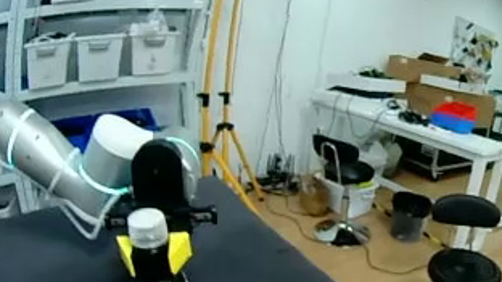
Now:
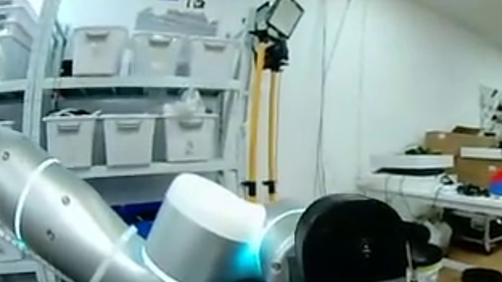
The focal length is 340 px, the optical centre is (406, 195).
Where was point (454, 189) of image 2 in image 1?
[396, 114]
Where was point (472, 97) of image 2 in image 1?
[446, 26]
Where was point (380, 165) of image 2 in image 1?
[334, 83]
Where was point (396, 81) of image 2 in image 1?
[366, 3]
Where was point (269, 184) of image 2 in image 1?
[224, 95]
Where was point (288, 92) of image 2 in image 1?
[254, 8]
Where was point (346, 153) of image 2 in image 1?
[306, 69]
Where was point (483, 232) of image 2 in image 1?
[432, 159]
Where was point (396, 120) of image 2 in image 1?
[361, 40]
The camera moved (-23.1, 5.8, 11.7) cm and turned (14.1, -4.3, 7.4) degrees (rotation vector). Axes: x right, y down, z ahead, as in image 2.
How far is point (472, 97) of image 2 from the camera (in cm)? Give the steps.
Same point in image 1: (446, 26)
Lens distortion: too large to triangulate
Depth: about 377.4 cm
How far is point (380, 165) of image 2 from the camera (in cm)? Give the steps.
Same point in image 1: (334, 83)
Lens distortion: too large to triangulate
Depth: about 246.7 cm
